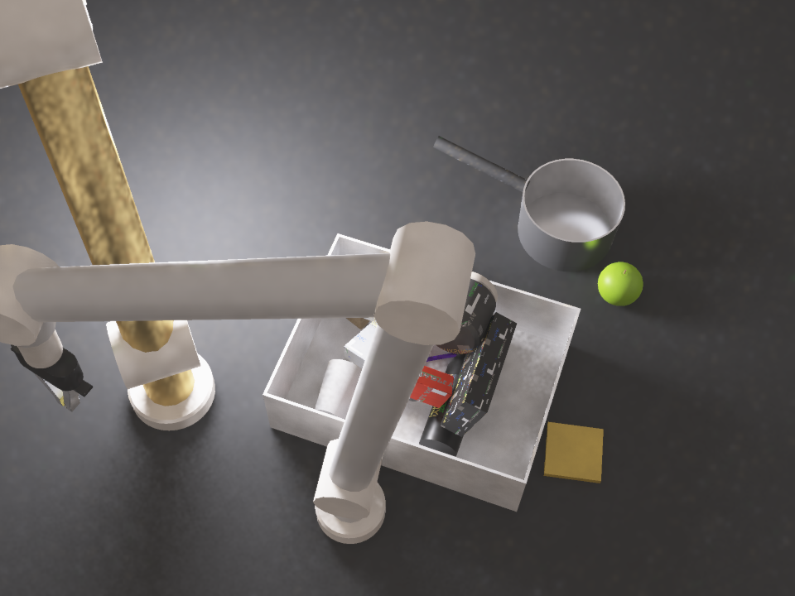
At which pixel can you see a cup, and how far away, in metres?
(338,387), 1.623 metres

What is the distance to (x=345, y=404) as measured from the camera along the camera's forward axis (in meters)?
1.62

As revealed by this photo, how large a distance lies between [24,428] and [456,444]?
670 millimetres

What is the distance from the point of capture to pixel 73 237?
6.002ft

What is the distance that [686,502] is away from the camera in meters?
1.60

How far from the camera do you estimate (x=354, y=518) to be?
1.48 metres

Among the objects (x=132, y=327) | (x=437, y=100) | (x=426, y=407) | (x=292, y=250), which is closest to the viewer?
(x=132, y=327)

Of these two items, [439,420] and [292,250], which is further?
[292,250]

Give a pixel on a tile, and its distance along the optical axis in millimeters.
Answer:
(574, 452), 1633 millimeters

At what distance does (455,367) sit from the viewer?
64.89 inches

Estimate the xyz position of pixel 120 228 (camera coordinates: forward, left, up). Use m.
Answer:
(1.304, 0.339, 0.086)

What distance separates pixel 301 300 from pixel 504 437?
2.375ft

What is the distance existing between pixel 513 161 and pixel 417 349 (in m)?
0.95

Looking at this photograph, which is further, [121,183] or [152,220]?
[152,220]

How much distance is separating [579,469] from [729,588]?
27.0cm

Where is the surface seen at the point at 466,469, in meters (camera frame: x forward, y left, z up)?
(1.524, -0.099, -0.246)

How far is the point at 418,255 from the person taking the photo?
0.95 m

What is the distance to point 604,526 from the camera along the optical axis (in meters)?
1.58

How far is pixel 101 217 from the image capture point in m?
1.28
